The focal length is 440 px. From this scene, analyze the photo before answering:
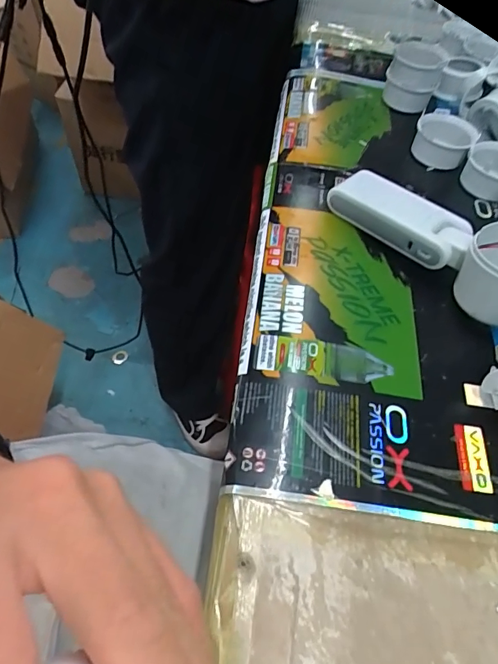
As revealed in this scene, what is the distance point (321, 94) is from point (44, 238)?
1065mm

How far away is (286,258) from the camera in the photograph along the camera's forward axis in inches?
12.69

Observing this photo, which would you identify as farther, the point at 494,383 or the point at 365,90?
the point at 365,90

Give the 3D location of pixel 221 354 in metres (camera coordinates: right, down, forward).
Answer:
(-0.055, 0.045, 0.862)

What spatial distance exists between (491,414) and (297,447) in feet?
0.407

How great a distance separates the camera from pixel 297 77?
488 mm

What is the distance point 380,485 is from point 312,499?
39mm

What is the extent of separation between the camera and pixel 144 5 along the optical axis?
42.0cm

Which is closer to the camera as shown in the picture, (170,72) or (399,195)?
(399,195)

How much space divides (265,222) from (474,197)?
19.1 cm

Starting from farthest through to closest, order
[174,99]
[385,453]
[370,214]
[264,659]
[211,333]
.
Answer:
1. [211,333]
2. [174,99]
3. [370,214]
4. [385,453]
5. [264,659]

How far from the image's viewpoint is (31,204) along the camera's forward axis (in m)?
1.295

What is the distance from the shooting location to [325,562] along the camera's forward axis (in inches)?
8.42

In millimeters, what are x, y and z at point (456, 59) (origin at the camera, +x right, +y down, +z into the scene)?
(221, -290, 467)

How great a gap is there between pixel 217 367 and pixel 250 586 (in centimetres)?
68.8

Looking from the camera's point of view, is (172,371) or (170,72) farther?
(172,371)

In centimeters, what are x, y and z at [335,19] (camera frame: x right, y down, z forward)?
(11.9, -43.1, 60.5)

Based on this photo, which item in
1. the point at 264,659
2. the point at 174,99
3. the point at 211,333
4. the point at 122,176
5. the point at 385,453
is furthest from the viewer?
the point at 122,176

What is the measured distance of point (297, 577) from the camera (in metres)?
0.208

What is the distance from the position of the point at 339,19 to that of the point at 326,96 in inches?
9.04

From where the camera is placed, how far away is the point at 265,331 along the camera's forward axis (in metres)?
0.285

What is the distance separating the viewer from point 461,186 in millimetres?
395

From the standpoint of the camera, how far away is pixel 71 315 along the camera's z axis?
1.201m
